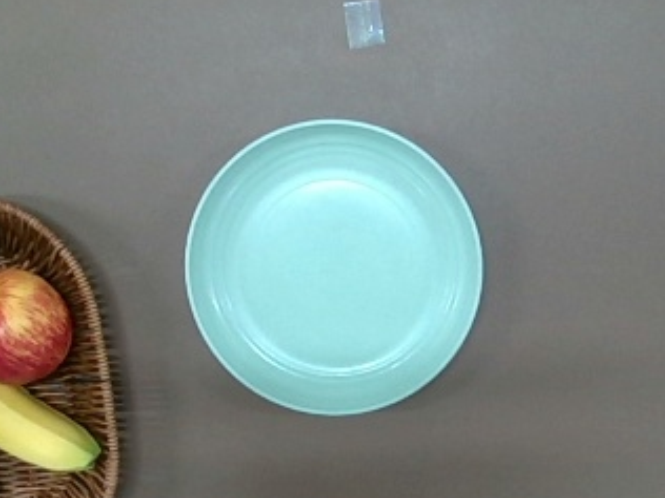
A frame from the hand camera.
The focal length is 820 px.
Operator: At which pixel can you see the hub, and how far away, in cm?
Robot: This image doesn't seem to have a hub in it.
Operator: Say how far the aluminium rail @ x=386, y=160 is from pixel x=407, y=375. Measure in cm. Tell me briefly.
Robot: No aluminium rail in view, so I can't say.
